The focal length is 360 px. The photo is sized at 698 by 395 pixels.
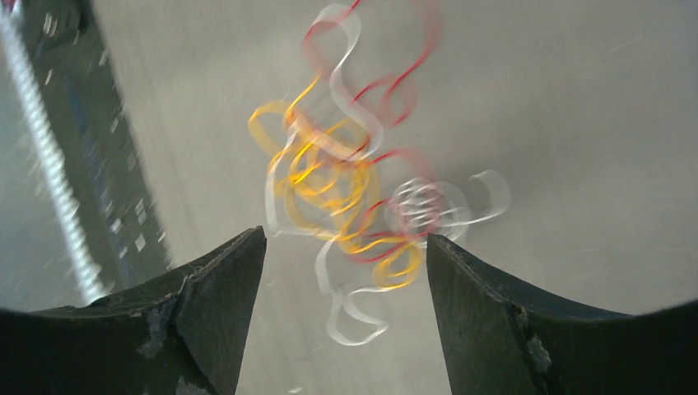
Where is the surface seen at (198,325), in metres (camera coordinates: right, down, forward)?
(-0.037, 0.031, 0.086)

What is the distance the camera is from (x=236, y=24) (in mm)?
331

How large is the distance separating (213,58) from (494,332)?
349 millimetres

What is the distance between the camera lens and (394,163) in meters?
0.309

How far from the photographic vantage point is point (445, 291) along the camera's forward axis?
4.65 inches

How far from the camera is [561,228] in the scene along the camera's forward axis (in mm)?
283

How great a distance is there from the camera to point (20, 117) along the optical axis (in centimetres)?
40.1

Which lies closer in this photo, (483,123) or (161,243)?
(483,123)

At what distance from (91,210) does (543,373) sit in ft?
1.513

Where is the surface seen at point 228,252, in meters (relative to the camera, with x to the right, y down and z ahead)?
(-0.039, 0.017, 0.114)

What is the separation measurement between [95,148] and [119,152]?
31 mm

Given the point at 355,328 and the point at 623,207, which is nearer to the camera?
the point at 623,207

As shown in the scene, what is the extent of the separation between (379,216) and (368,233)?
0.019m

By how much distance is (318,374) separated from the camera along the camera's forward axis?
0.349 metres

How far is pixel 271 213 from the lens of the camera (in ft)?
1.124

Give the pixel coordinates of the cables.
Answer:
[346,197]

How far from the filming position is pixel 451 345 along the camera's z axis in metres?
0.114

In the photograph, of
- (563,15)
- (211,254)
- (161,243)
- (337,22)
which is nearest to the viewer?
(211,254)
